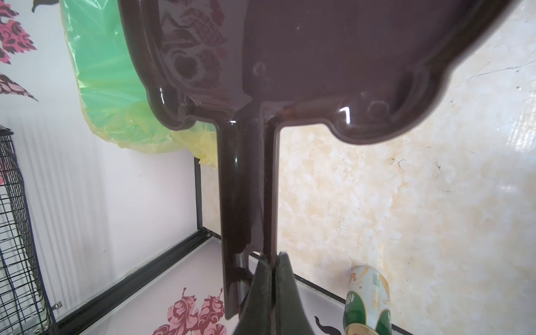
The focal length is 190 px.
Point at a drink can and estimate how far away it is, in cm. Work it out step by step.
Pixel: (367, 308)
Edge pixels: (346, 300), (389, 300)
Span in pixels = 389 - 346 = 43 px
Physical span ~ 6.8 cm
Depth = focal length * physical span / span in pixels = 190 * 6.8 / 43 = 30.0 cm
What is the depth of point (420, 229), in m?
0.304
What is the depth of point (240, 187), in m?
0.093
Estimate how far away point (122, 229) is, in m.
0.434
